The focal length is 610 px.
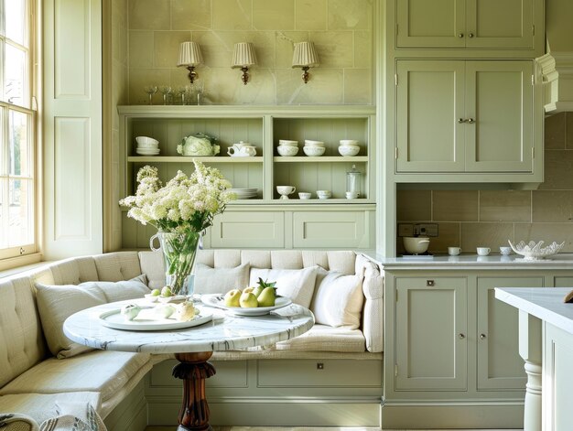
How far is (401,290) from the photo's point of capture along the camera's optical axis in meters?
3.71

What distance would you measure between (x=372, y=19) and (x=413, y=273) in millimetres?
1910

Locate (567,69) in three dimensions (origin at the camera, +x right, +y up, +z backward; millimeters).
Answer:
(1723, 900, -3762)

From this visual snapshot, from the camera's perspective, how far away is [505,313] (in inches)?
146

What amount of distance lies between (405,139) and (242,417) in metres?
2.00

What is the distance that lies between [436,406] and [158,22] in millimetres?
3237

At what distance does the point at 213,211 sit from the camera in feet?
8.71

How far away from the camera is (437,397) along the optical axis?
3725mm

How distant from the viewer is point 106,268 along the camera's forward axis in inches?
153

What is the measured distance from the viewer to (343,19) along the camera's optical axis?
176 inches

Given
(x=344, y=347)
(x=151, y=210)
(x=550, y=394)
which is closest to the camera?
(x=550, y=394)

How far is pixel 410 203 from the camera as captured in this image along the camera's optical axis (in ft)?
14.3

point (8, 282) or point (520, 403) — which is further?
point (520, 403)

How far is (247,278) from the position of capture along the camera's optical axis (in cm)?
408

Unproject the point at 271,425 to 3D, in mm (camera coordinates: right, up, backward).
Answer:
(-92, -1283, -3730)

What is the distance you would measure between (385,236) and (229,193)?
150cm

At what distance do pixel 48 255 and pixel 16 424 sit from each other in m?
2.68

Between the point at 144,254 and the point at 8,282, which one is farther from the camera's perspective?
the point at 144,254

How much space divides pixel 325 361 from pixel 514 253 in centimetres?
158

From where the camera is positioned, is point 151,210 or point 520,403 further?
point 520,403

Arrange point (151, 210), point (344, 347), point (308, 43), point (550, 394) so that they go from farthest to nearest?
point (308, 43)
point (344, 347)
point (151, 210)
point (550, 394)

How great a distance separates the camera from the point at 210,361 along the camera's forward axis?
3729 millimetres

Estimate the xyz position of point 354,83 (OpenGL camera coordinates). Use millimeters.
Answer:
(496, 959, -4457)
